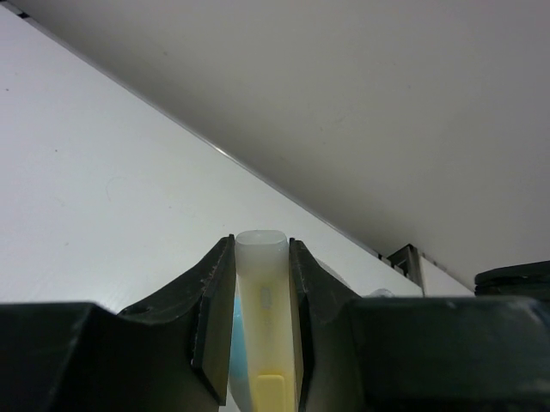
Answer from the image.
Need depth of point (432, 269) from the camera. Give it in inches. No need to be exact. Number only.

24

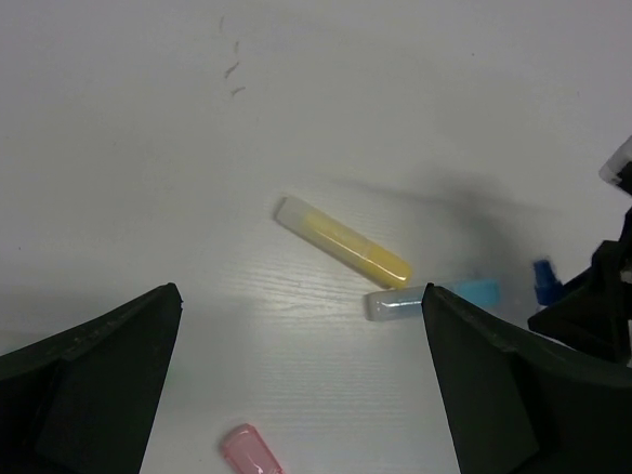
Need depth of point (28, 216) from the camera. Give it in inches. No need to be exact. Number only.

11

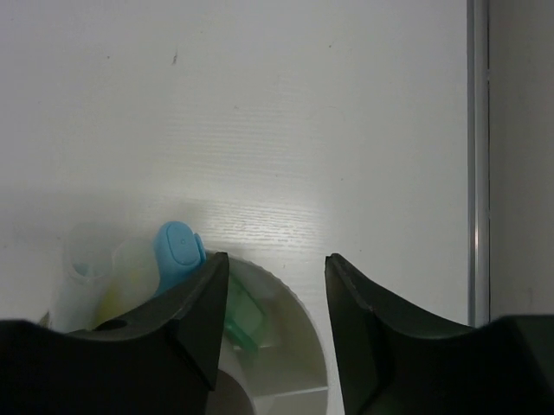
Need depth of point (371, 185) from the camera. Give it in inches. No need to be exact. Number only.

12

